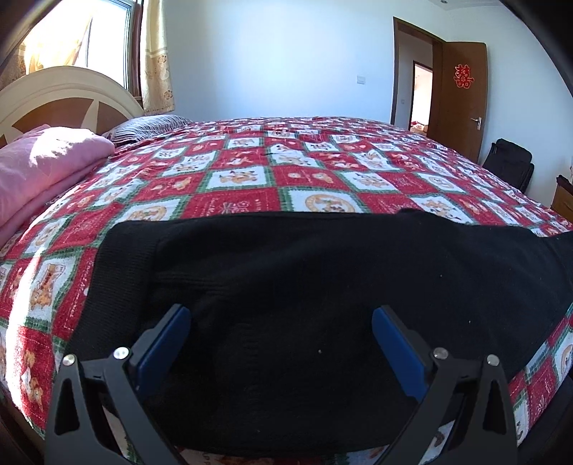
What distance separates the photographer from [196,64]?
155.2cm

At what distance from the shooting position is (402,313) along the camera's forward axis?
0.353 feet

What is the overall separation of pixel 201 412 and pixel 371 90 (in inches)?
107.73

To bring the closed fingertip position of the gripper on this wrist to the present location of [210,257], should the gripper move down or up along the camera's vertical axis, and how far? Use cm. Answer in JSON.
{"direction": "up", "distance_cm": 2.7}

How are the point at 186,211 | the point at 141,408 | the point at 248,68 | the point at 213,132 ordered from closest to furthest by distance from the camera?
1. the point at 141,408
2. the point at 186,211
3. the point at 213,132
4. the point at 248,68

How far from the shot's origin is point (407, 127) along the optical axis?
3448 millimetres

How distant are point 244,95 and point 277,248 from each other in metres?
2.321

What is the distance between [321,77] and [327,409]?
252.0 cm

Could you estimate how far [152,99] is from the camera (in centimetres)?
120.1

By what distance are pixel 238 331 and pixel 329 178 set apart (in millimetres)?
249

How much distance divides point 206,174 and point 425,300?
0.304 m

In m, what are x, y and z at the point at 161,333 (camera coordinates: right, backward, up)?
(-0.050, -0.077, -0.038)

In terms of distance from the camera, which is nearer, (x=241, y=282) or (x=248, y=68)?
(x=241, y=282)

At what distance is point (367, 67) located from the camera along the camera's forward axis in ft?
5.504

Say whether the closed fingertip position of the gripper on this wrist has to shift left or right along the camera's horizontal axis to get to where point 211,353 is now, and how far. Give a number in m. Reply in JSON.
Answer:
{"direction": "left", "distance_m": 0.032}

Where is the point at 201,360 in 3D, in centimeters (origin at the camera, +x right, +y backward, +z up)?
(-3.7, -8.8, -5.5)

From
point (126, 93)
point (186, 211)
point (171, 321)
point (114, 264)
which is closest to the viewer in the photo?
point (171, 321)

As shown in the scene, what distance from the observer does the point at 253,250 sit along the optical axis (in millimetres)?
131

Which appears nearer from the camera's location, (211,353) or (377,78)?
(211,353)

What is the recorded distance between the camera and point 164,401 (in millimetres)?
74

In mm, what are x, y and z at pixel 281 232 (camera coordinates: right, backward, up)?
(1, -141, 7)

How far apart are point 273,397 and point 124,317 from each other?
89 millimetres

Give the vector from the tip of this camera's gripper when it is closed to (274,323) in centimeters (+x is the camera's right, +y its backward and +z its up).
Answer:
(-0.2, 2.7, -0.5)

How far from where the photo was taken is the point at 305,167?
1.059ft

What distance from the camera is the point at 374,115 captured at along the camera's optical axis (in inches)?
80.08

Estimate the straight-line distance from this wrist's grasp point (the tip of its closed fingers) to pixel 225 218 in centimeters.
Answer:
6.3

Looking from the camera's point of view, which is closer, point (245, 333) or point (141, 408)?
point (141, 408)
